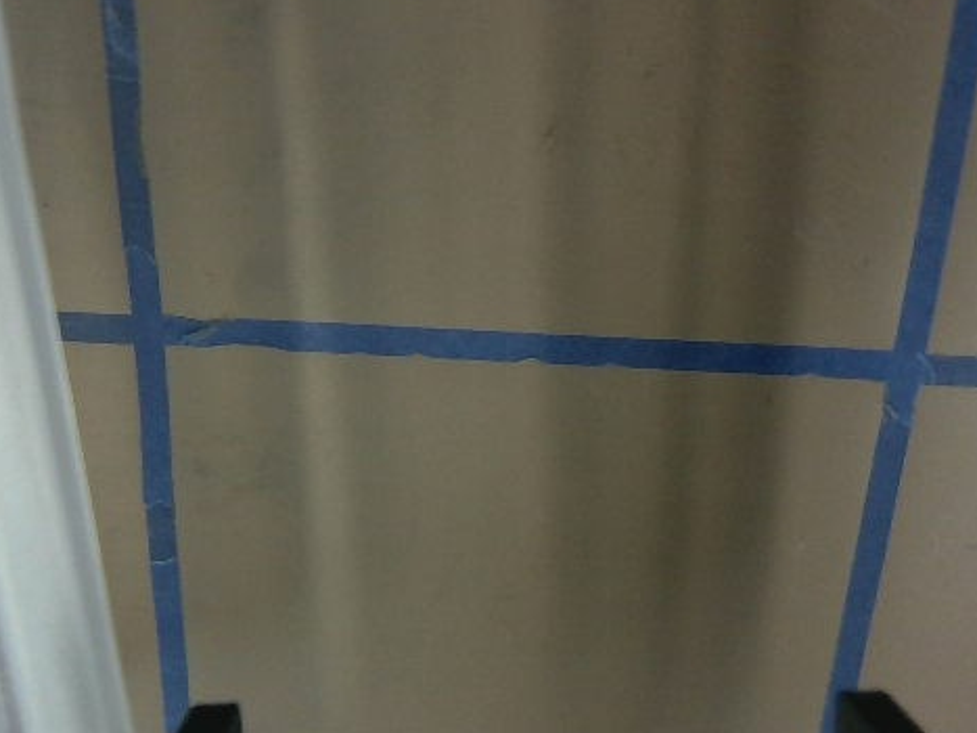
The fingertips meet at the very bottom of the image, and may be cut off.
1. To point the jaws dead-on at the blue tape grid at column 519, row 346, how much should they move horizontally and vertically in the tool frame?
right 0.6cm / up 4.8cm
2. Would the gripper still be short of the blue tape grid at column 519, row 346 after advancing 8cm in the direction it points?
yes
